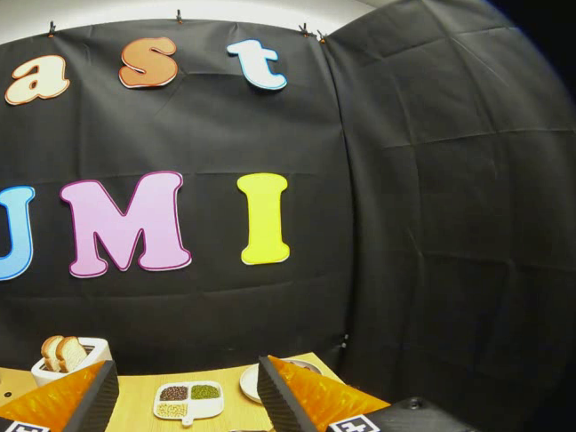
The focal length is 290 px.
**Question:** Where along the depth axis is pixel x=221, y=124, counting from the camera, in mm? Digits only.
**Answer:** 852

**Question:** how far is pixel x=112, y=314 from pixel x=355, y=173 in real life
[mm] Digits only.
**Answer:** 989

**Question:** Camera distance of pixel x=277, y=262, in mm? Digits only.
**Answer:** 884

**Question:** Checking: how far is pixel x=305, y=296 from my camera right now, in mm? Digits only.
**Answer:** 921

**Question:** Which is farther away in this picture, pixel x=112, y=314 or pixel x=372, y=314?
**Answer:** pixel x=372, y=314

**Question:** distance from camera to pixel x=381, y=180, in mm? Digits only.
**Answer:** 993

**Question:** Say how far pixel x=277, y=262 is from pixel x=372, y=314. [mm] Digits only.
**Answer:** 431

